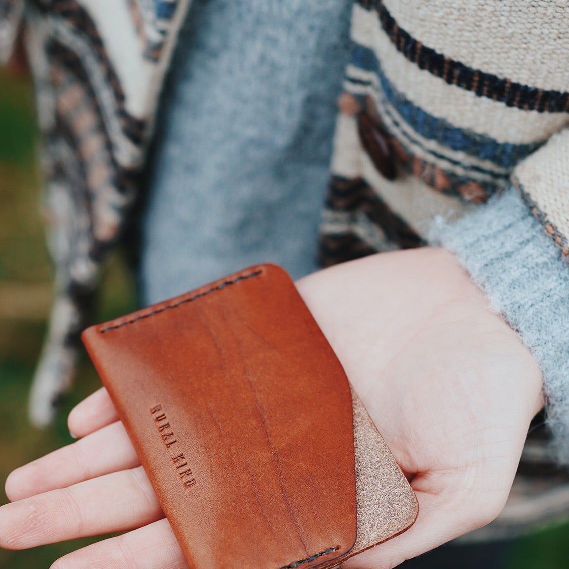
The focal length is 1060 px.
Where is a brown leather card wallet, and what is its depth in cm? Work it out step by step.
Pixel: (251, 434)
Endpoints: (167, 302), (333, 567)
Apparent size = √((333 - 167)² + (567 - 302)²) = 313 px
True size ≈ 9.6 cm
Distance from the camera = focal length · true size / apparent size = 1060 · 9.6 / 313 = 32.5 cm
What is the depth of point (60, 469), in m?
0.333
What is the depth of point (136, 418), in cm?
32.8
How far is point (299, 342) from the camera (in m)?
0.335
